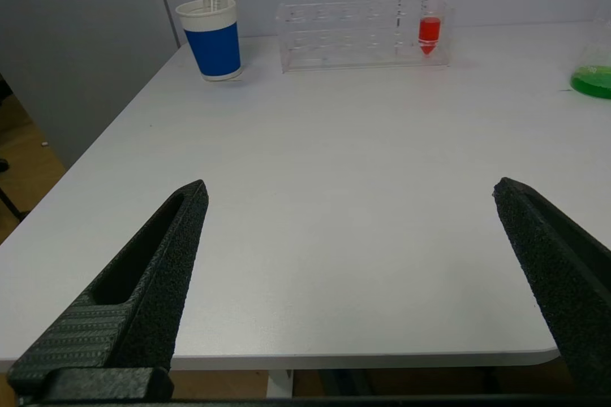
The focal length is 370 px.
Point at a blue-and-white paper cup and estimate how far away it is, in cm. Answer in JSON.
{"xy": [213, 39], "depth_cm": 48.8}
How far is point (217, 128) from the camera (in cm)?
43.7
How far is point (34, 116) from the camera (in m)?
0.890
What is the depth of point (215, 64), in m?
0.514
